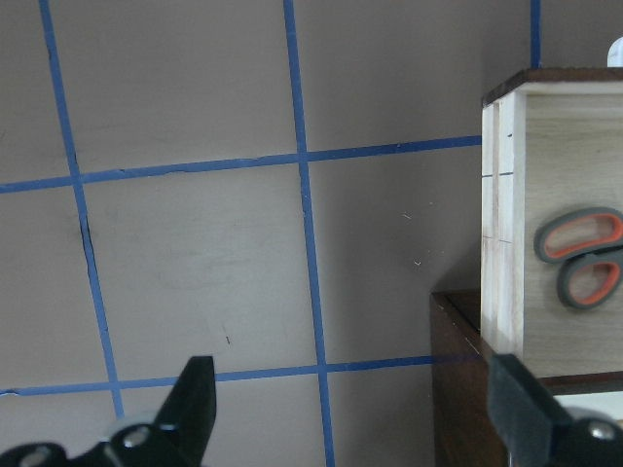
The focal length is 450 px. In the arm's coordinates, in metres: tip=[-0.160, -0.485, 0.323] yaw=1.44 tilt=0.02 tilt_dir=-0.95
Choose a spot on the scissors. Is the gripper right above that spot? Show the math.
Scissors: pixel (582, 238)
Where the gripper would land: (330, 251)
Offset right in the picture ≈ 0.194 m
Offset up in the picture ≈ 0.028 m
Picture right, in the arm's axes = (cos(yaw), sin(yaw)) = (cos(1.44), sin(1.44)) = (0.130, 0.991)
Picture up, in the arm's axes = (-sin(yaw), cos(yaw)) = (-0.991, 0.130)
Move = offset right * picture right + offset up * picture up = 0.194 * (0.130, 0.991) + 0.028 * (-0.991, 0.130) = (-0.003, 0.196) m
Goal = tip + move = (-0.160, -0.485) + (-0.003, 0.196) = (-0.163, -0.289) m
Distance to move = sqrt((-0.003)^2 + 0.196^2) = 0.196 m
Lined up (within 0.02 m)? 0.196 >= 0.02, so no
